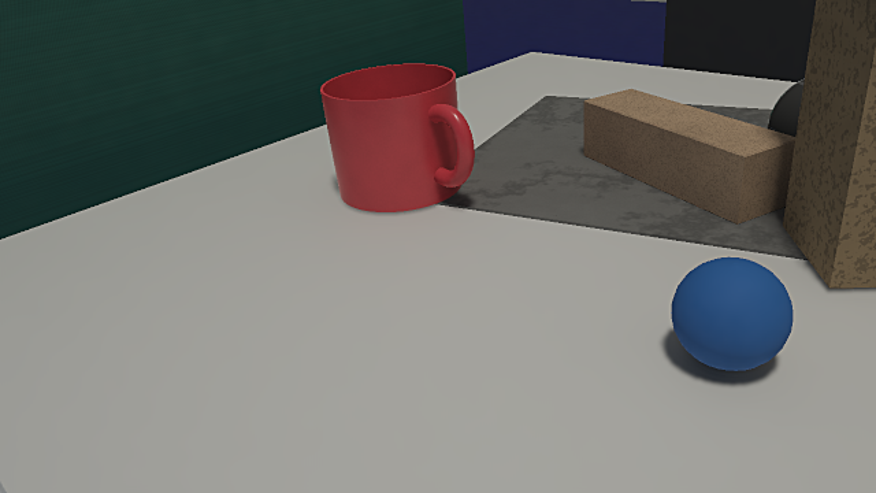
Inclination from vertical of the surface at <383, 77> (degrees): 0 deg
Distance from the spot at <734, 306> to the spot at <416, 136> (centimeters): 21.4 cm
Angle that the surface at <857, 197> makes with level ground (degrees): 90 deg
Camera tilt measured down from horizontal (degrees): 28 deg
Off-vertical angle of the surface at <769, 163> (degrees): 0 deg
